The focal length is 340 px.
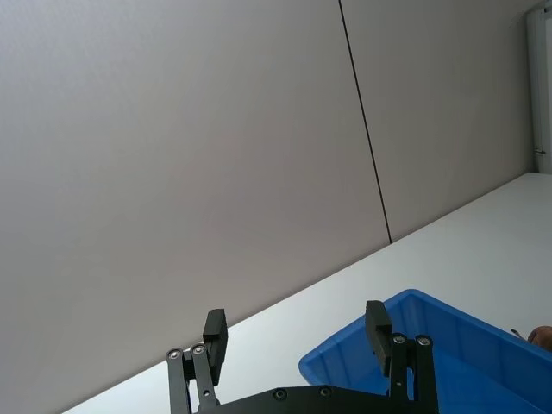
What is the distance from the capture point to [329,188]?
618mm

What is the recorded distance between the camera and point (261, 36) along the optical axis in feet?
1.722

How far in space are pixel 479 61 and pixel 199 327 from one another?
74.9cm

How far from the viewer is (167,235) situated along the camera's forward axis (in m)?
0.521

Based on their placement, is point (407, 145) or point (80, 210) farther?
point (407, 145)

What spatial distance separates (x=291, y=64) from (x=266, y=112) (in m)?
0.089

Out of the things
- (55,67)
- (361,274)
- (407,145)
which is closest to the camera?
(55,67)

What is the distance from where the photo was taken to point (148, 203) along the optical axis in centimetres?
50.2

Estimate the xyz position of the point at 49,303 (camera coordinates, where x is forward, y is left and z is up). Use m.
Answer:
(0.472, 0.320, -0.142)

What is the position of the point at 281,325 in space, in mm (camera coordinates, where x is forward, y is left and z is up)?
(541, -7, -197)

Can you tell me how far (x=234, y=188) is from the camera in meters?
0.549

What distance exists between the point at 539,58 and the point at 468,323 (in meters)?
0.660

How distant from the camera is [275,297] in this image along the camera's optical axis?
2.005 ft

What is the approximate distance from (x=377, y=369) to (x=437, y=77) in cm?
55.0

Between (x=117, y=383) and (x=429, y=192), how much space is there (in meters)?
0.672

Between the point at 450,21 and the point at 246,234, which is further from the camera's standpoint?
the point at 450,21

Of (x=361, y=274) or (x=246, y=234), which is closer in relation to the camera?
(x=246, y=234)

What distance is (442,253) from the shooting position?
60.3 centimetres

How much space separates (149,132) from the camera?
486mm

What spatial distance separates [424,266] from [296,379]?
0.965 feet

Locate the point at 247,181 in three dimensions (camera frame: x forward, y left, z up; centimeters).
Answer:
(55.6, 4.8, 3.3)

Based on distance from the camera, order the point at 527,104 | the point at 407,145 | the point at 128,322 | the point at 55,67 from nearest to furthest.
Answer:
the point at 55,67 → the point at 128,322 → the point at 407,145 → the point at 527,104

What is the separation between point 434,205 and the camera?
725mm
